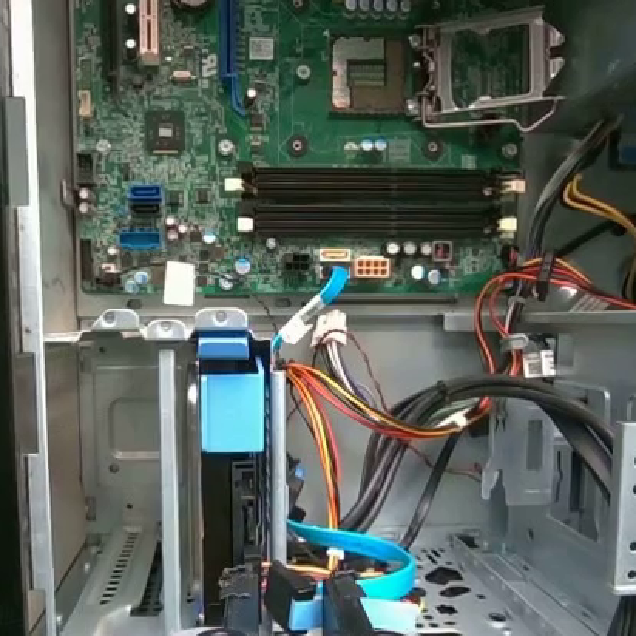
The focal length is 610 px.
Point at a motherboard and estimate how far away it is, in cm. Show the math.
Location: (257, 150)
Edges: (77, 148), (519, 148)
Size in pixels = 519 - 77 = 442 px
Physical size ≈ 24.5 cm
Depth = focal length · physical size / size in pixels = 610 · 24.5 / 442 = 33.8 cm
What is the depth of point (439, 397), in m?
0.309
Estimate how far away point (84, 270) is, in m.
0.335
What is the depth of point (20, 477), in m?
0.189
